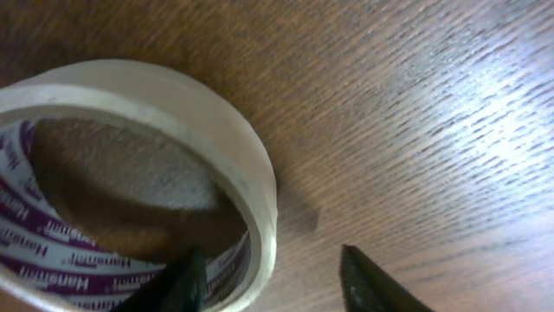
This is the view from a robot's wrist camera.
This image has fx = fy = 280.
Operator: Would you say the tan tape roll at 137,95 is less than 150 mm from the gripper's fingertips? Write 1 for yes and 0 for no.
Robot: 1
